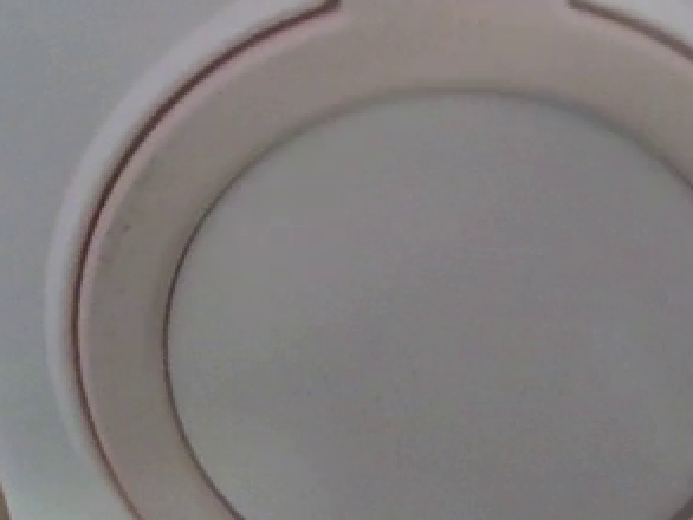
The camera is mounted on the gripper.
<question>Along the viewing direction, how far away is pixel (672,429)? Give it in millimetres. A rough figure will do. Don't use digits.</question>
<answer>sixty-six millimetres</answer>
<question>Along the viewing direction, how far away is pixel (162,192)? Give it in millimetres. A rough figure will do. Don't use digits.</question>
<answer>sixty-three millimetres</answer>
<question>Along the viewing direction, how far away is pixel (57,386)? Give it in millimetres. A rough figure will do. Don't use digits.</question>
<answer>seventy millimetres</answer>
